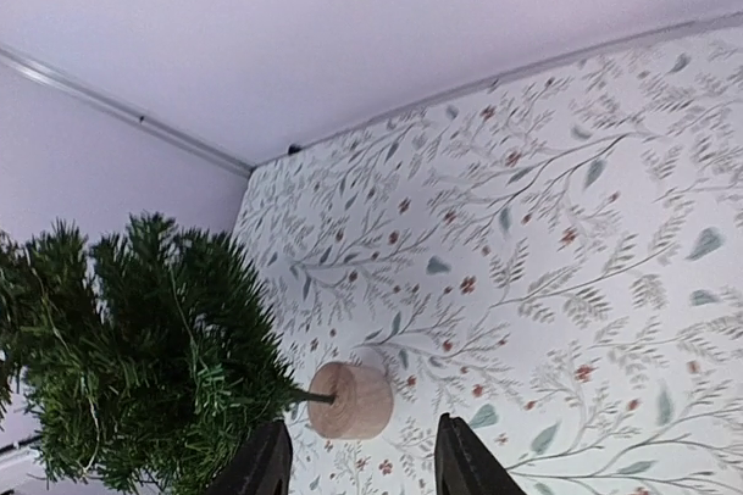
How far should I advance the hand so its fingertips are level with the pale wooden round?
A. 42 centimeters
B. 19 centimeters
B
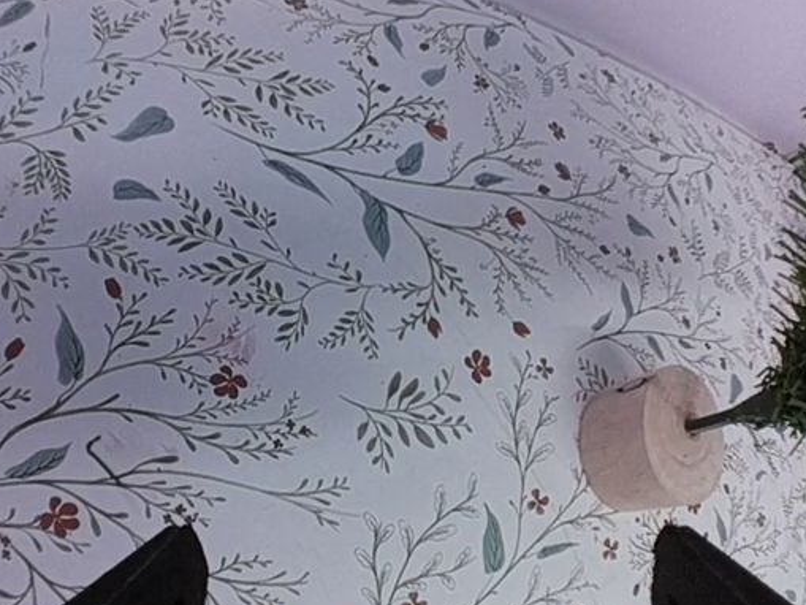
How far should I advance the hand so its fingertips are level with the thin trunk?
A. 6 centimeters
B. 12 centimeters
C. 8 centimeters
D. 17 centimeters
B
